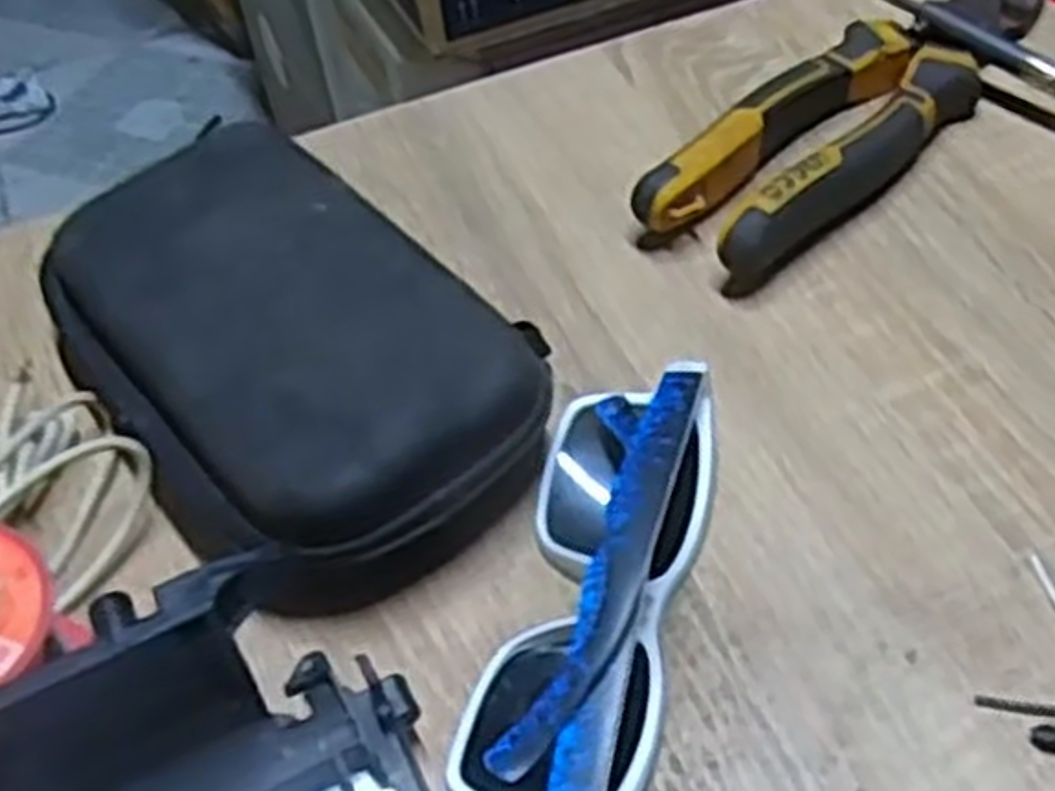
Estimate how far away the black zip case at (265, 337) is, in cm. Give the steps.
Edges: (80, 204), (481, 532)
Physical size ≈ 16.3 cm
Size in the image = sqrt((481 - 80)^2 + (532 - 204)^2) = 518 px
Focal length ≈ 1300 px
Depth = focal length * physical size / size in the image = 1300 * 16.3 / 518 = 40.9 cm
